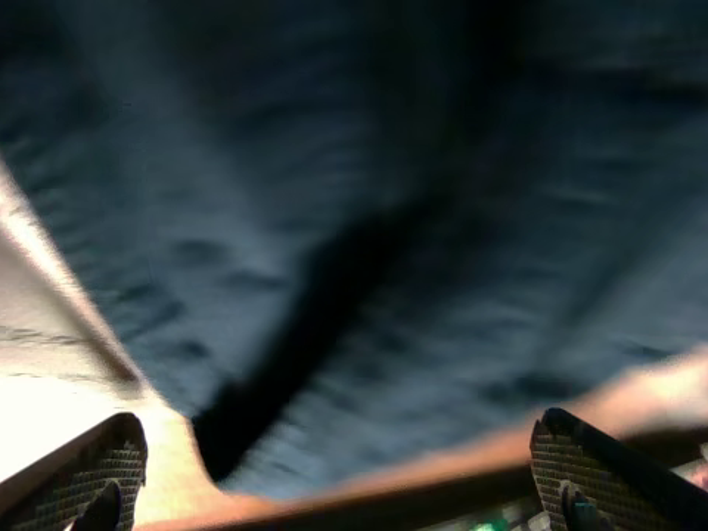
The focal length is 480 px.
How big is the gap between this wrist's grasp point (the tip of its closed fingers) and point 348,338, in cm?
2.0

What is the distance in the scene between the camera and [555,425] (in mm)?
91

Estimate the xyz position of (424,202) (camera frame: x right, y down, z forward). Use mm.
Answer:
(12, -11, 83)

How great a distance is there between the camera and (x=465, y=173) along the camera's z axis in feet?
0.270

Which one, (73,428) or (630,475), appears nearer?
(630,475)

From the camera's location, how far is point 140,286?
7.5 cm

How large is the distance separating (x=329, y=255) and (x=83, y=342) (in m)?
0.044

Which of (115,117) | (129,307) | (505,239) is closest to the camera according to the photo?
(115,117)

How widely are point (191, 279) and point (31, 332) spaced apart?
26mm

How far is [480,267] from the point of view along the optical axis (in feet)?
0.333

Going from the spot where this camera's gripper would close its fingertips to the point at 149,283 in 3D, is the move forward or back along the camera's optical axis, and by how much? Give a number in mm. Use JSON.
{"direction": "back", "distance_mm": 20}

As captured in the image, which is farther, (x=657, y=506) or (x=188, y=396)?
(x=188, y=396)

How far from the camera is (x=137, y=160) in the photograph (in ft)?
0.198

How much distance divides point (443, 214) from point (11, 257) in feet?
0.221

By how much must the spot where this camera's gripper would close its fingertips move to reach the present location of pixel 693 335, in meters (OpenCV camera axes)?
(0.135, -0.007, 0.092)

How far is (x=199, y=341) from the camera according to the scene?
0.290ft

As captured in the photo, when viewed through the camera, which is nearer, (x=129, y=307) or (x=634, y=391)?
(x=129, y=307)

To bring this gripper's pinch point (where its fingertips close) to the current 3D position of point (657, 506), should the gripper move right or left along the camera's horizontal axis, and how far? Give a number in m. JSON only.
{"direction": "right", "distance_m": 0.044}

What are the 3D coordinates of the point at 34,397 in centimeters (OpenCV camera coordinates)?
(-5.9, 2.4, 8.6)

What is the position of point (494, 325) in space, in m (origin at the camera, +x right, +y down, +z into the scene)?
(0.035, 0.015, 0.120)

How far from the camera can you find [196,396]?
0.100 meters

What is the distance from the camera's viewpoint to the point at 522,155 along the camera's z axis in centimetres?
8.4

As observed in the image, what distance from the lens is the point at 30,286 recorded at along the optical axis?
67mm

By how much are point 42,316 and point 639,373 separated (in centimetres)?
21.9

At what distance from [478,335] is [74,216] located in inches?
3.64

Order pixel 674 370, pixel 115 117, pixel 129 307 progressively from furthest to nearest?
1. pixel 674 370
2. pixel 129 307
3. pixel 115 117

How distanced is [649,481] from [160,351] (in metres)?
0.081
